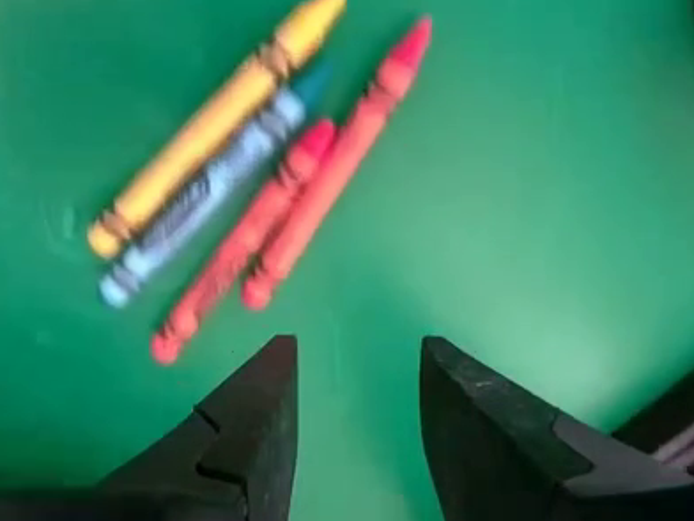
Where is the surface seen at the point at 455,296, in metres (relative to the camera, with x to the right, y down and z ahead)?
(0.036, 0.012, 0.198)

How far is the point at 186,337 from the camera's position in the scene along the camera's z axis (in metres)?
0.179

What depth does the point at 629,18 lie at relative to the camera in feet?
0.538

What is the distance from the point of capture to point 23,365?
178mm

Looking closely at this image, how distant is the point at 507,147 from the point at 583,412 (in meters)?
0.123

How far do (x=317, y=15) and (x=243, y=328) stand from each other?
3.85 inches

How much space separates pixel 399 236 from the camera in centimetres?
18.3

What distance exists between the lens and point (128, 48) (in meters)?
0.142

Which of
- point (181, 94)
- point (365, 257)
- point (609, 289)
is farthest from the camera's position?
point (609, 289)

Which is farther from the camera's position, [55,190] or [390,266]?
[390,266]

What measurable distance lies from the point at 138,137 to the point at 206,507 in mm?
130

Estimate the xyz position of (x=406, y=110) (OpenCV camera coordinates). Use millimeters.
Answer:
(16, -42, 164)

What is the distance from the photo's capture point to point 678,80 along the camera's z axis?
6.93 inches

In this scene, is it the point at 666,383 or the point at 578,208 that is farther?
the point at 666,383

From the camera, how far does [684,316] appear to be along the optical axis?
8.78 inches

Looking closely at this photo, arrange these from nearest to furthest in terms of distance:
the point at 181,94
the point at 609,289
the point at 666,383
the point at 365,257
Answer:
the point at 181,94
the point at 365,257
the point at 609,289
the point at 666,383

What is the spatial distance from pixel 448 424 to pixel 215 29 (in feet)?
0.363

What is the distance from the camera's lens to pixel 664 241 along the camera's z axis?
204 millimetres

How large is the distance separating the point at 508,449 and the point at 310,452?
0.161 m

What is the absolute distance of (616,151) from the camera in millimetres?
183

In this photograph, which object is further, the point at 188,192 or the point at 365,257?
the point at 365,257

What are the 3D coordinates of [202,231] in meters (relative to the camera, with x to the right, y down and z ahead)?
(-0.043, -0.009, 0.168)

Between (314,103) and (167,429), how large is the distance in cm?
12.5
